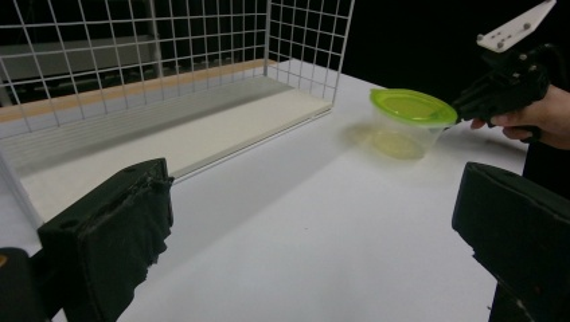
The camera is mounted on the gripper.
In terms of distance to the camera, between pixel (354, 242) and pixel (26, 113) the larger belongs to pixel (26, 113).
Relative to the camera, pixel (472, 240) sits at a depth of 82 millimeters.
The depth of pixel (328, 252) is 239 millimeters.
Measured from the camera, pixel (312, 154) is 363 millimeters away.
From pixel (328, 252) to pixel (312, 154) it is 149 millimeters.
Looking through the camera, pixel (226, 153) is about 330 millimeters away.
